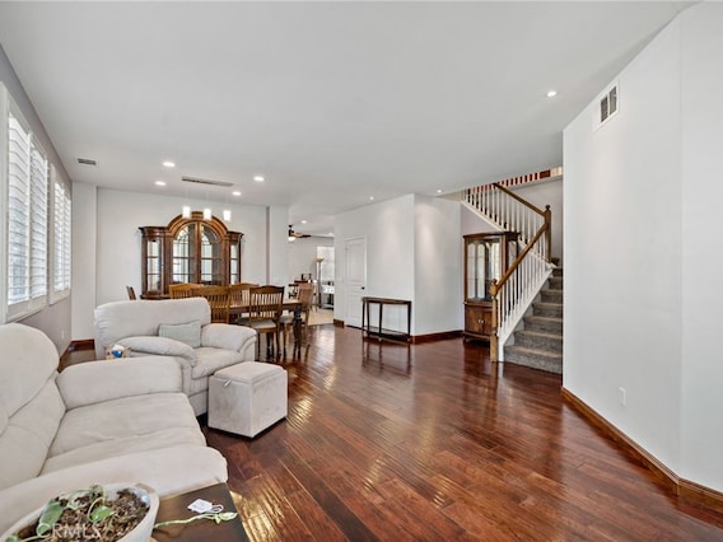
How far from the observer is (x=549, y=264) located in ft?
18.9

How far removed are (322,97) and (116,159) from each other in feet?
10.2

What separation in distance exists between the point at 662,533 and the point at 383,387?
94.3 inches

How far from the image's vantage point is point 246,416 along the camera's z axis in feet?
8.55

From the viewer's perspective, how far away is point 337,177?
5259 mm

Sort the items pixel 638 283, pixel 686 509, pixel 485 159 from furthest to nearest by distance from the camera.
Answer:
pixel 485 159 → pixel 638 283 → pixel 686 509

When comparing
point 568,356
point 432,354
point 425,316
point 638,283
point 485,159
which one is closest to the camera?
point 638,283

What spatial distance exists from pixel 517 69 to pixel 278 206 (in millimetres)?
5556

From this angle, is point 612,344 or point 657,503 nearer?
point 657,503

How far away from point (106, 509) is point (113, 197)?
21.8ft

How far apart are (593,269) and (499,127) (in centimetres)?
155

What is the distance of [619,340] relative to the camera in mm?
2695

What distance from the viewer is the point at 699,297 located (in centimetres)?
199

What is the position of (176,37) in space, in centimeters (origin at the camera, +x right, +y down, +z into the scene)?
(-110, -139, 212)

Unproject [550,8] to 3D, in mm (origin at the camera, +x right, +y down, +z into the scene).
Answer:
(1003, -1398, 1943)

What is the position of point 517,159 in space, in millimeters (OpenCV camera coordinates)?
(1909, -1368, 4477)

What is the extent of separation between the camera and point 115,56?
230cm

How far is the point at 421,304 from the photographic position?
6.41 metres

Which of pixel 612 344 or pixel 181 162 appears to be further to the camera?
pixel 181 162

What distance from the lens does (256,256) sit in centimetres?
728

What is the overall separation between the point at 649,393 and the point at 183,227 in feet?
21.2

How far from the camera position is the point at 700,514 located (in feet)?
6.15

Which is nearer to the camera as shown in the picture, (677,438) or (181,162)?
(677,438)
